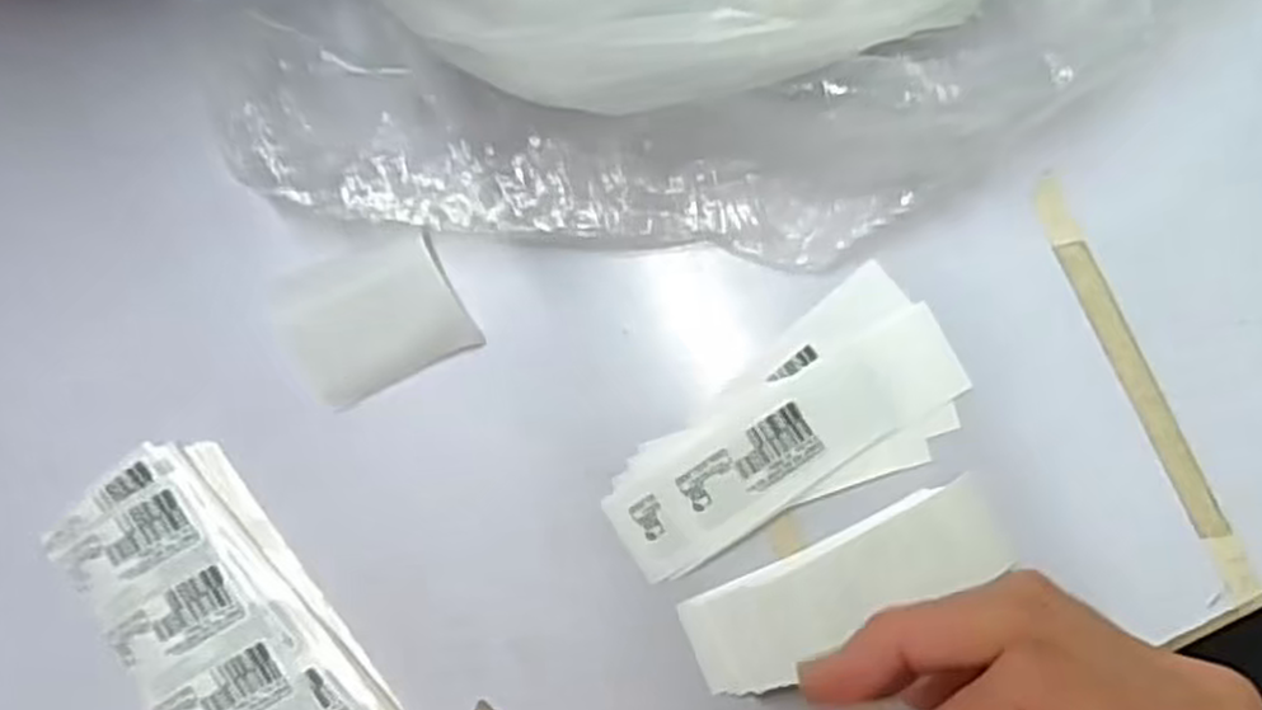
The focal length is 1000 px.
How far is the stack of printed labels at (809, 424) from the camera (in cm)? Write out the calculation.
Opposite edges: (607, 520), (940, 327)
Real size ≈ 11.5 cm
Size in the image = √((940 − 607)² + (520 − 327)²) = 385 px
Distance = focal length × real size / size in the image = 1000 × 11.5 / 385 = 29.9 cm
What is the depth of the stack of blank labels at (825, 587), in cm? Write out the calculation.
Opposite edges: (697, 663), (999, 522)
Real size ≈ 9.6 cm
Size in the image = √((999 − 697)² + (663 − 522)²) = 333 px
Distance = focal length × real size / size in the image = 1000 × 9.6 / 333 = 28.8 cm
